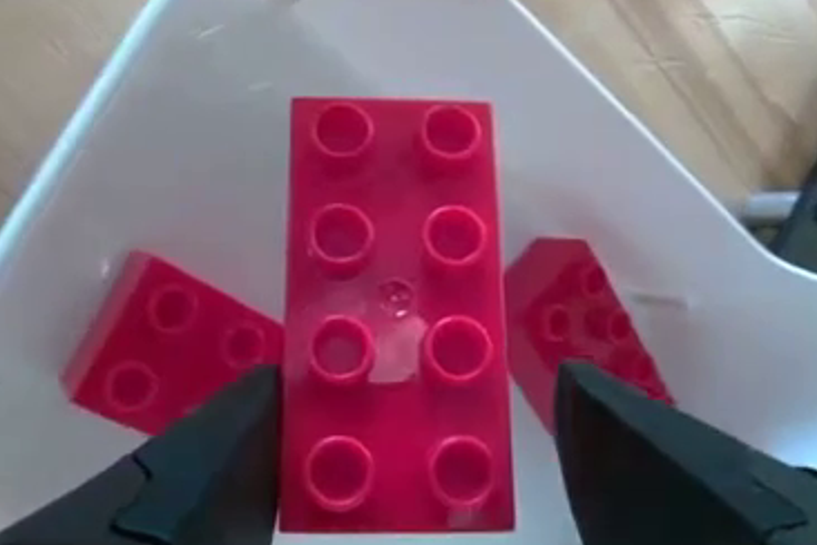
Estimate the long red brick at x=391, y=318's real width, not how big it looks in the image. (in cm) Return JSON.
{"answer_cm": 3.1}
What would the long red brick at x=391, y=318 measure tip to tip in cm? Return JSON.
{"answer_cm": 6.4}
